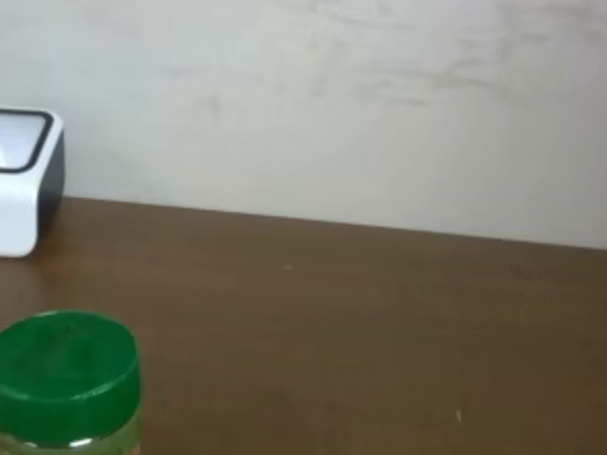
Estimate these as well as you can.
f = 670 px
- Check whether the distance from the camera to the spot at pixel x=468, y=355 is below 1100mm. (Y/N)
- Y.
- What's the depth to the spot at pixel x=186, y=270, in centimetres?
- The estimated depth of the spot at pixel x=186, y=270 from the camera is 52.0cm.
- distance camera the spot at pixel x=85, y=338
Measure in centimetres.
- The spot at pixel x=85, y=338 lies at roughly 27.7cm from the camera.
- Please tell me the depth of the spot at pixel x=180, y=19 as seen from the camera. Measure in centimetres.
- From where the picture was taken, the spot at pixel x=180, y=19 is about 56.7cm away.
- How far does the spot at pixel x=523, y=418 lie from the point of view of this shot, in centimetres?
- Along the camera's viewing axis, the spot at pixel x=523, y=418 is 40.8cm out.
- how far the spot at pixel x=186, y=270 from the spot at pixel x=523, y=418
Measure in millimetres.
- The Euclidean distance from the spot at pixel x=186, y=270 to the spot at pixel x=523, y=418 measures 255mm.
